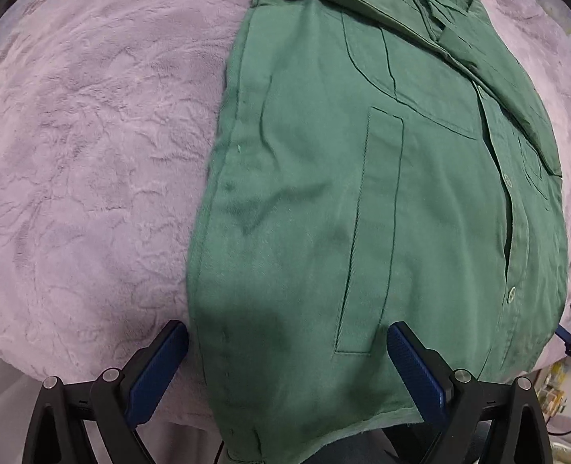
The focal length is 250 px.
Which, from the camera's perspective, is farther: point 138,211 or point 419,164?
point 419,164

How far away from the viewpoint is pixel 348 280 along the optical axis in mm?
114

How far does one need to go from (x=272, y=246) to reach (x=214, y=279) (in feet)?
0.090

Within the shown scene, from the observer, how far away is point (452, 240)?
13.1cm

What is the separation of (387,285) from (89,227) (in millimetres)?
159

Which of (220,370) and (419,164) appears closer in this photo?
(220,370)

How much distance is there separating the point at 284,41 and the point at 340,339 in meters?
0.164

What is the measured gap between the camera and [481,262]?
13.7cm

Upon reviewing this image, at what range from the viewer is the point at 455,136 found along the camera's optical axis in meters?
0.147

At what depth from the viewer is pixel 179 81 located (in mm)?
112

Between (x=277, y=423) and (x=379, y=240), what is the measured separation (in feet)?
0.349

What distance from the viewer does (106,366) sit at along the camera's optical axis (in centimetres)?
9.0

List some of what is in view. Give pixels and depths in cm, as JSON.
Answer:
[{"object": "green button-up shirt", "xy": [365, 187], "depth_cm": 12.0}, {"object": "lilac plush blanket", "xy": [84, 159], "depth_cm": 10.0}]

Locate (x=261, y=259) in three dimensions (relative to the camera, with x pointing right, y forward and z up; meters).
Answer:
(-0.010, 0.100, -0.011)

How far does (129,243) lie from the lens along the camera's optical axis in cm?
10.3

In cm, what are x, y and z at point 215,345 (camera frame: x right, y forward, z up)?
(-3.1, 9.6, -4.8)

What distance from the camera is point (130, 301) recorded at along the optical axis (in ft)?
0.319
